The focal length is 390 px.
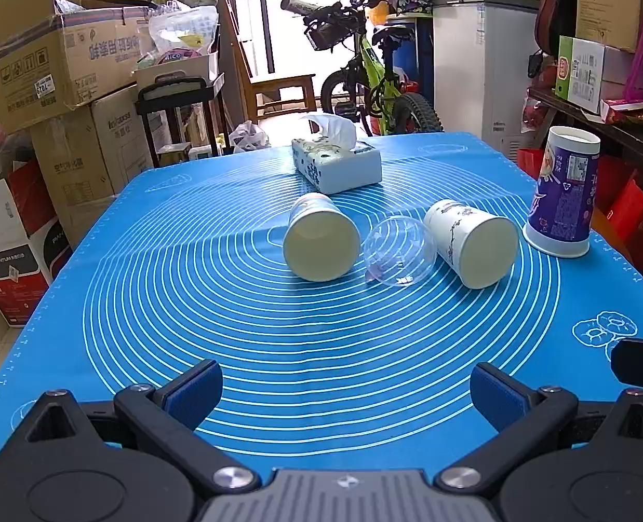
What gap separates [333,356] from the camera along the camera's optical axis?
0.285m

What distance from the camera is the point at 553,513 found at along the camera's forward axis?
4.2cm

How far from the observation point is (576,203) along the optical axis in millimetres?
321

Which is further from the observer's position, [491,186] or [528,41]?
[528,41]

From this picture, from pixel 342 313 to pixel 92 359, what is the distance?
9.16 inches

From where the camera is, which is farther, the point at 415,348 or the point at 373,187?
the point at 373,187

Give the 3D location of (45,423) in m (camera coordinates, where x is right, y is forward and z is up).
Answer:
(-0.070, 0.072, -0.039)

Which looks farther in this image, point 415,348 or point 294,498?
point 415,348

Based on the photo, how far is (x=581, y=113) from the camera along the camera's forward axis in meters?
0.873

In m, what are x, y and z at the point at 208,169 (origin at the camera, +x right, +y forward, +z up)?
(-0.205, 0.669, 0.165)

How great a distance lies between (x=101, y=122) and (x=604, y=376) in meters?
1.030

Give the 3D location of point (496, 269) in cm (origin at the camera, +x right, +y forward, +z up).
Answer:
(15.6, 32.1, -0.6)

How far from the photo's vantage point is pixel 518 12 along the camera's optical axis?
1.114 meters

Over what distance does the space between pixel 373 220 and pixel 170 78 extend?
699 mm

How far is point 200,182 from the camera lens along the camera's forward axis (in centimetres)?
61.4

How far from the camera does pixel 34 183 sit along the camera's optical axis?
0.864 m

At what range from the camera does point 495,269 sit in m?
0.320

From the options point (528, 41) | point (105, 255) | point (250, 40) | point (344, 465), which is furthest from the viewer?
point (250, 40)

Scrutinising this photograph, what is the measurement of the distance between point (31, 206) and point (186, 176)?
613 mm

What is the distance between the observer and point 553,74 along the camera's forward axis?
1.072 m

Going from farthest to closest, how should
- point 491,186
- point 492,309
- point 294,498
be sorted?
point 491,186
point 492,309
point 294,498

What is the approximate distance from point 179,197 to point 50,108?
0.478m

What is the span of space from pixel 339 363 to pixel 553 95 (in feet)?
4.069
